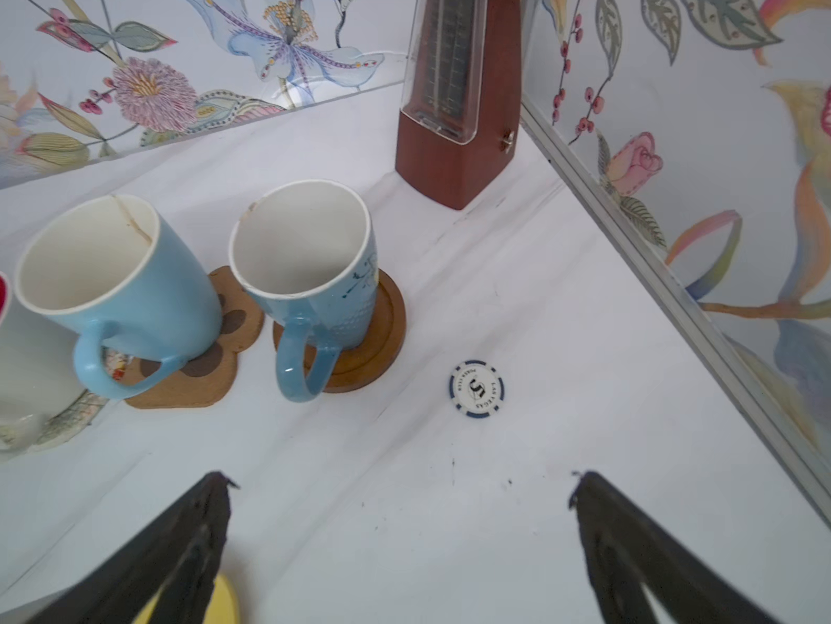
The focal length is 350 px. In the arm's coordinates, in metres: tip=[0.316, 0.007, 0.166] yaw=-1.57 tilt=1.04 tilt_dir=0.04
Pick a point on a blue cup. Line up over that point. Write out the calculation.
Blue cup: at (305, 249)
Spot straight below the gripper: (413, 517)
Offset right in the image ≈ -0.069 m
Offset up in the image ≈ 0.151 m
Image right, in the arm's axes = (cos(yaw), sin(yaw)) = (cos(-1.57), sin(-1.57)) = (0.001, -1.000)
Image up, in the arm's axes = (-sin(yaw), cos(yaw)) = (1.000, 0.001)
Move = offset right × image right + offset up × image up = -0.069 × (0.001, -1.000) + 0.151 × (1.000, 0.001) = (0.151, 0.069) m
New position = tip + move = (0.316, 0.007) + (0.151, 0.069) = (0.467, 0.076) m
Distance to move = √(0.151² + 0.069²) = 0.166 m
Lined up before the move (within 0.02 m)? 0.166 ≥ 0.02, so no
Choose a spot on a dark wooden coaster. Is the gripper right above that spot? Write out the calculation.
Dark wooden coaster: at (381, 338)
Spot straight below the gripper: (413, 517)
Offset right in the image ≈ -0.021 m
Offset up in the image ≈ 0.113 m
Image right, in the arm's axes = (cos(yaw), sin(yaw)) = (cos(-1.57), sin(-1.57)) = (0.001, -1.000)
Image up, in the arm's axes = (-sin(yaw), cos(yaw)) = (1.000, 0.001)
Move = offset right × image right + offset up × image up = -0.021 × (0.001, -1.000) + 0.113 × (1.000, 0.001) = (0.113, 0.021) m
New position = tip + move = (0.316, 0.007) + (0.113, 0.021) = (0.429, 0.028) m
Distance to move = √(0.113² + 0.021²) = 0.115 m
Lined up (within 0.02 m)? 0.115 ≥ 0.02, so no
